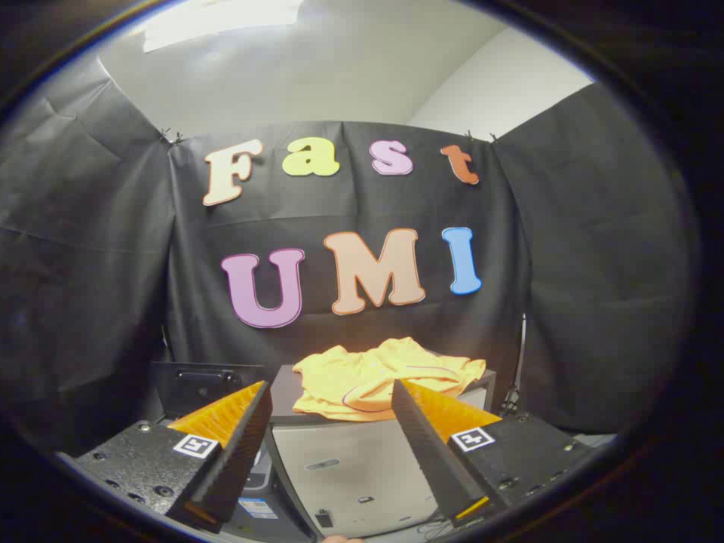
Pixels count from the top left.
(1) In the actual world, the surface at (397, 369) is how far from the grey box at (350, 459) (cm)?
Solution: 20.3 cm or so.
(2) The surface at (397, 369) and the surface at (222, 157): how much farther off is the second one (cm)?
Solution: About 40.7 cm further away.
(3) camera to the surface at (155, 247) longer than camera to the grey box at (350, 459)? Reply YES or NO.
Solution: YES
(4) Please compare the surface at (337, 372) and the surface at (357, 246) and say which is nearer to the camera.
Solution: The surface at (337, 372).
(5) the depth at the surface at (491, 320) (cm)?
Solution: It's 91.4 cm away.
